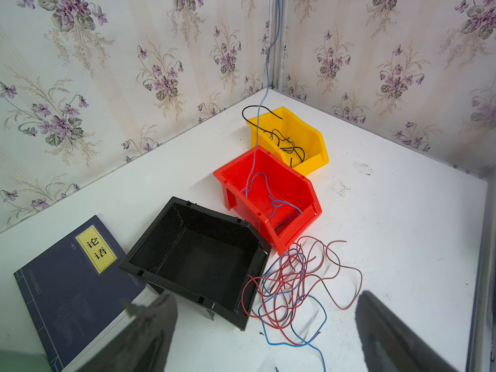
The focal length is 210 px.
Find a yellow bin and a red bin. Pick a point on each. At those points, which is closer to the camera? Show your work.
Yellow bin: at (288, 137), depth: about 57.1 cm
Red bin: at (284, 188), depth: about 44.0 cm
Compare the depths: 44.0 < 57.1
Closer: red bin
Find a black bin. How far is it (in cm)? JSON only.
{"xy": [197, 253], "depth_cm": 36.7}
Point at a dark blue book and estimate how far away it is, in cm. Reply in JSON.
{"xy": [75, 285], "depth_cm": 32.1}
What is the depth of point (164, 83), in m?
0.534
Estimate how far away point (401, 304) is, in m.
0.332
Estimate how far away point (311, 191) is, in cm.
38.6
